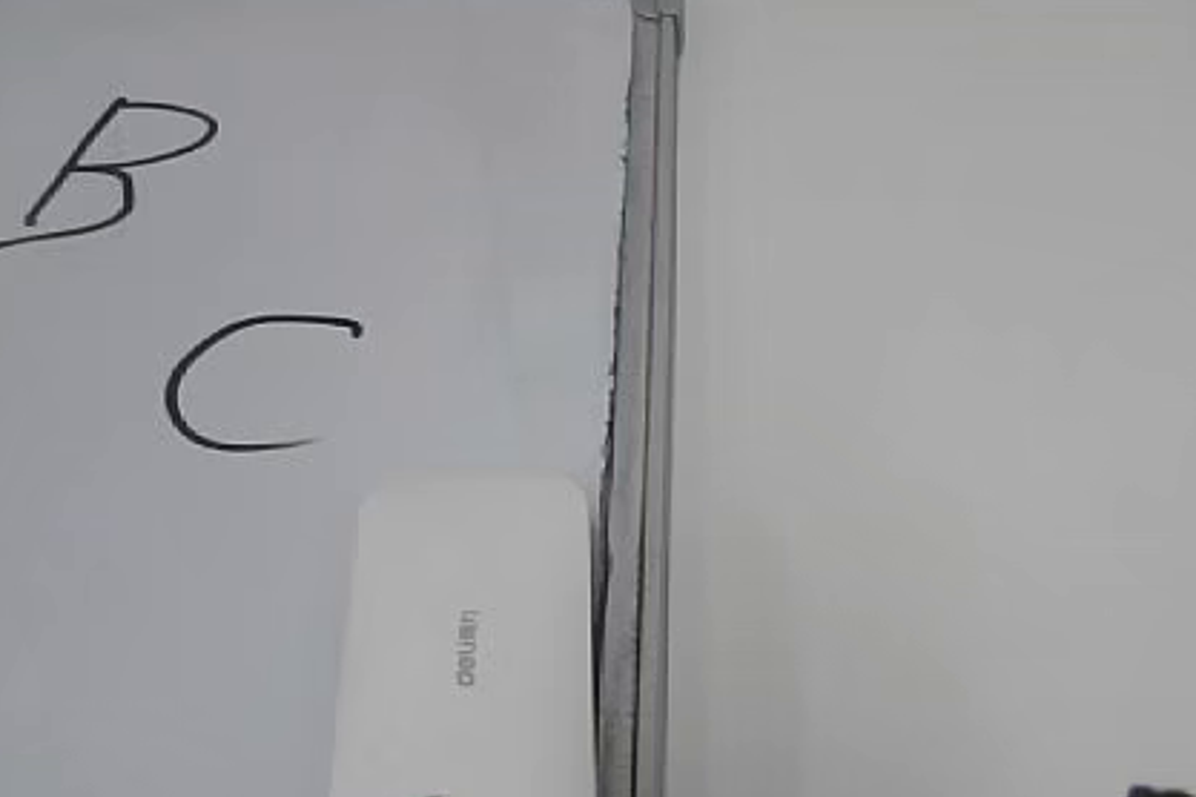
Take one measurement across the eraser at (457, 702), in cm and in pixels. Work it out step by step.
Actual size ≈ 5.9 cm
Edges: (339, 702), (592, 702)
Size in the image = 592 - 339 = 253 px
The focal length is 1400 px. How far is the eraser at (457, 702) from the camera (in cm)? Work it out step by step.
Depth = focal length · actual size / size in the image = 1400 · 5.9 / 253 = 32.6 cm
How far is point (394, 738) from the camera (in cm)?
32.4
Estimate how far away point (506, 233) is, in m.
0.471
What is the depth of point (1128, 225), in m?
0.505
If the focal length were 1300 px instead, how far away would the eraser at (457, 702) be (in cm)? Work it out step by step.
Depth = focal length · actual size / size in the image = 1300 · 5.9 / 253 = 30.3 cm
